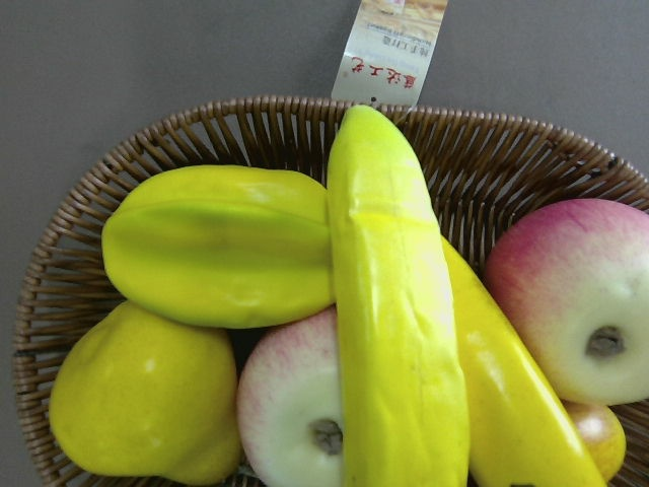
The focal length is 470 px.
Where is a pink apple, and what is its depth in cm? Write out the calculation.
Pixel: (566, 273)
Edges: (566, 201), (566, 399)
Span in pixels = 399 - 201 = 198 px
Physical span: about 7.7 cm
Distance = focal length * physical span / span in pixels = 470 * 7.7 / 198 = 18.3 cm
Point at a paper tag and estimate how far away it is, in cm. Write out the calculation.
Pixel: (392, 38)
Edges: (349, 37), (430, 60)
Span in pixels = sqrt((430 - 349)^2 + (60 - 37)^2) = 84 px
Physical span: about 4.2 cm
Distance = focal length * physical span / span in pixels = 470 * 4.2 / 84 = 23.5 cm
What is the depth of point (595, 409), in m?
0.195
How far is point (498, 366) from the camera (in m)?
0.158
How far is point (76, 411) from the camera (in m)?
0.175
